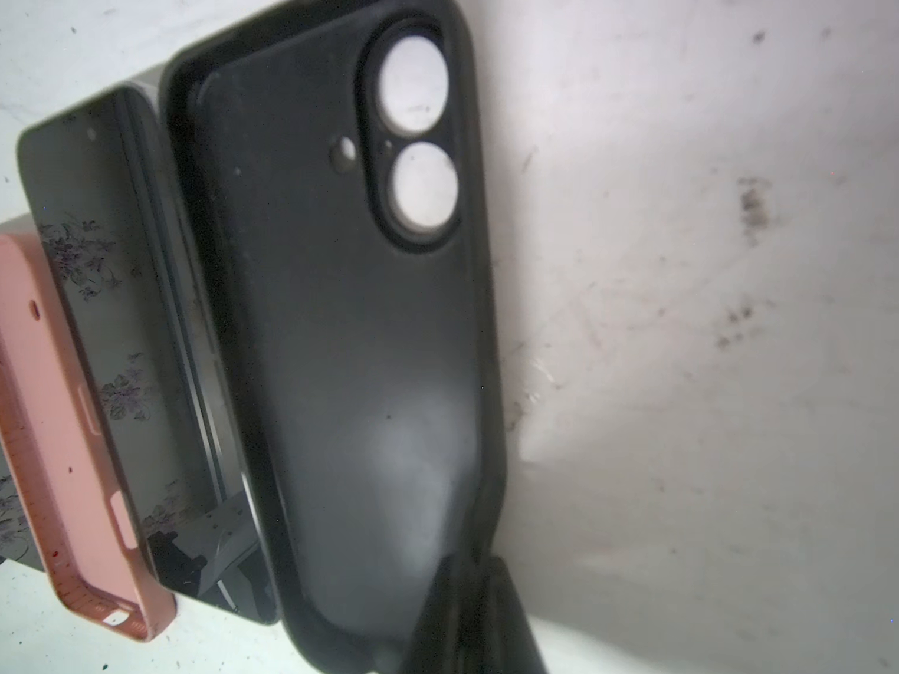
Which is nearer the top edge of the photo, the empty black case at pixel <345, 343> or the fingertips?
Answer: The empty black case at pixel <345, 343>.
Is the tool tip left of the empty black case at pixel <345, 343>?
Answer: No.
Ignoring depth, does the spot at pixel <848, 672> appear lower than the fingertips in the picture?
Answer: Yes.
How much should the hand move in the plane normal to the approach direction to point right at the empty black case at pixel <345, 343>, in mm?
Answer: 28 mm left, 46 mm up.
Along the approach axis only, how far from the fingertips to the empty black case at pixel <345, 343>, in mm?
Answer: 24 mm forward.
